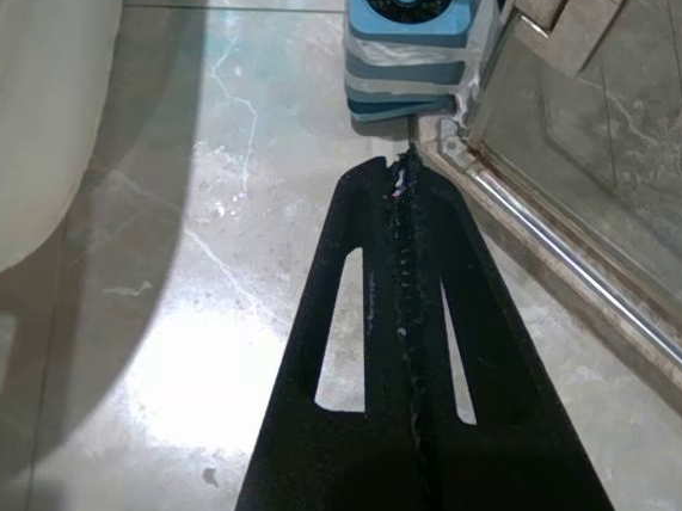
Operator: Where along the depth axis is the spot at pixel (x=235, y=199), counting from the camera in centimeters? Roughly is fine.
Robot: Approximately 75 cm.
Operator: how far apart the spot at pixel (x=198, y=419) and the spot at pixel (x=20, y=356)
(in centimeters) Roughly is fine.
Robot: Approximately 17 cm.
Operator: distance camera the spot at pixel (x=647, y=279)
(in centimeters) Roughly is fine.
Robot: Approximately 67 cm.
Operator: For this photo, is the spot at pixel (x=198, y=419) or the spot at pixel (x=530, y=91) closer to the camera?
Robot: The spot at pixel (x=530, y=91).
